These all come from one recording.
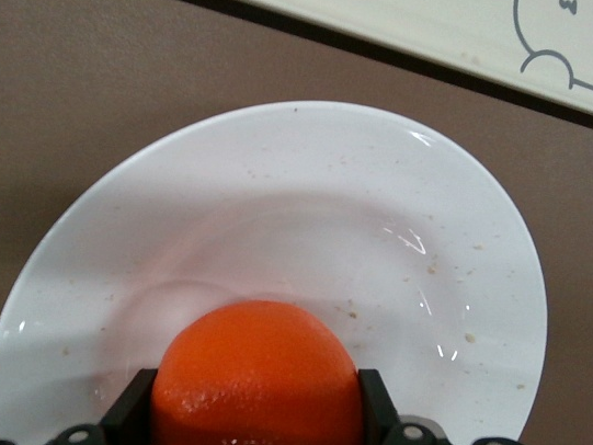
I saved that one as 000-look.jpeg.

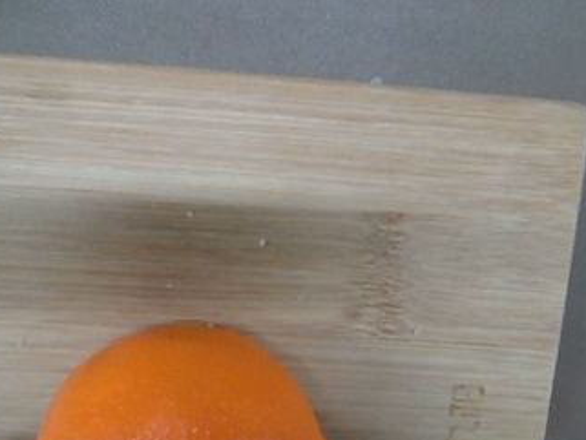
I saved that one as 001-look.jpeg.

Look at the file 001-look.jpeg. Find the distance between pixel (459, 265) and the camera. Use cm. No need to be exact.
21 centimetres
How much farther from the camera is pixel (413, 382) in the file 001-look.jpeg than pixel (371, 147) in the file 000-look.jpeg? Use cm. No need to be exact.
5 centimetres
